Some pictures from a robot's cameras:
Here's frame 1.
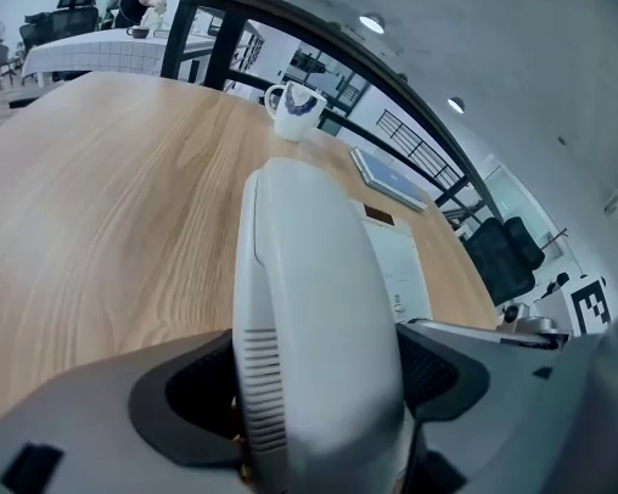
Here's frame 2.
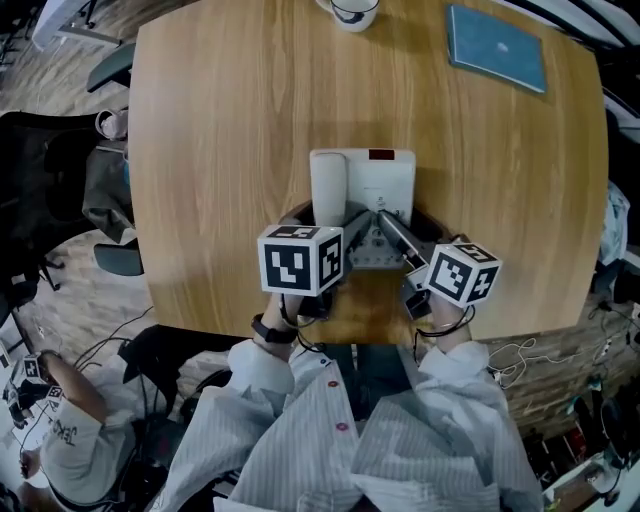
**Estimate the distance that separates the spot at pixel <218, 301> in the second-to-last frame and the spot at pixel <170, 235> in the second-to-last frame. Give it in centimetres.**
approximately 6.7 centimeters

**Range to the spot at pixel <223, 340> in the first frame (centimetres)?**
approximately 7.2 centimeters

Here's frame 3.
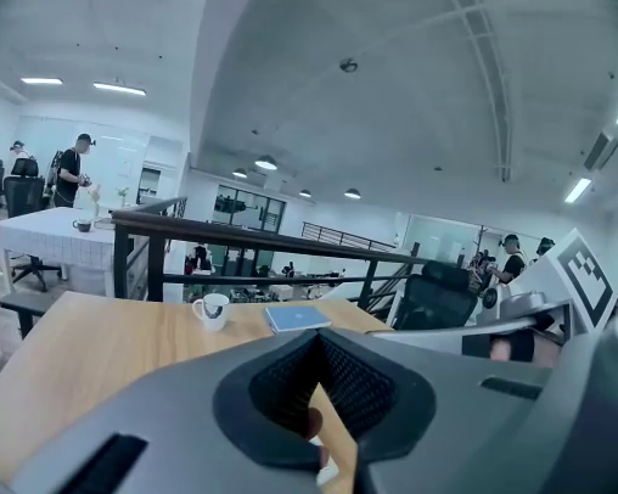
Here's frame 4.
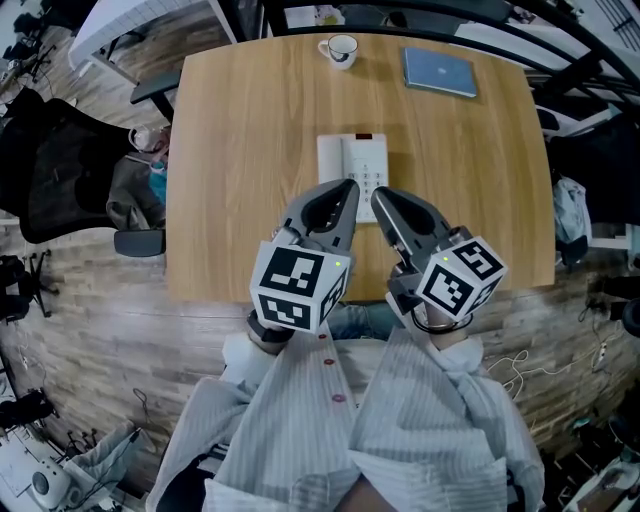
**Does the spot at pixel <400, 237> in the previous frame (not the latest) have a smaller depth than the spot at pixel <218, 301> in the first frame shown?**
no

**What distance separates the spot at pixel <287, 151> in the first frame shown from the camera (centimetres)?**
approximately 28.7 centimeters

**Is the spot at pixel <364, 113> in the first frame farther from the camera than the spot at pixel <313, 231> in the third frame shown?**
no

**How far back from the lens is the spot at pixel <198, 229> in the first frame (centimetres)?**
approximately 14.4 centimeters

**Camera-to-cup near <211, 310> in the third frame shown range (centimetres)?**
approximately 45.0 centimeters

